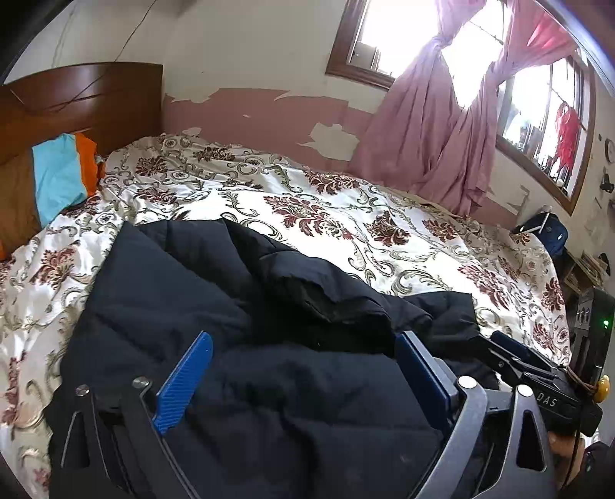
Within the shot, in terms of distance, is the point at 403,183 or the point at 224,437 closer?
the point at 224,437

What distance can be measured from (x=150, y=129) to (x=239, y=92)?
49.6 centimetres

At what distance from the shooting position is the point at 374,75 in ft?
2.487

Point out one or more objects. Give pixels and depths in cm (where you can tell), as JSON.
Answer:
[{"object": "dark navy padded jacket", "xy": [173, 288], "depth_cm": 16.8}, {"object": "floral bedspread", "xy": [345, 215]}, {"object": "wooden headboard", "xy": [77, 100]}, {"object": "dark blue bag", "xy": [549, 230]}]

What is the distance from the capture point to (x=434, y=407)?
0.067 meters

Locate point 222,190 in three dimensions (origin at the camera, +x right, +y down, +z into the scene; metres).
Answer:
(-0.176, -0.168, 0.480)

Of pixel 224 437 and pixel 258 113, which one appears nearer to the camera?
pixel 224 437

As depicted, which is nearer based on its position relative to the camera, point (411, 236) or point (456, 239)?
point (411, 236)

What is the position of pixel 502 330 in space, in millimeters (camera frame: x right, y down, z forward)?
(357, 112, 303)

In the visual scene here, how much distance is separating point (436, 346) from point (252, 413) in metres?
0.254

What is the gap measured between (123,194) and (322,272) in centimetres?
68.3

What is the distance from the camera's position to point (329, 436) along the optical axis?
0.403 ft

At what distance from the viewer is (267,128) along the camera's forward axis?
38.48 inches

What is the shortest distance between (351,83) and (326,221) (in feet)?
2.656

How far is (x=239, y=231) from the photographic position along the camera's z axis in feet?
0.893

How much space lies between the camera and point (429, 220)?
77.9cm

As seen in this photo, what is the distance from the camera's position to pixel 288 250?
0.909 ft

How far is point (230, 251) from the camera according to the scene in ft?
0.825
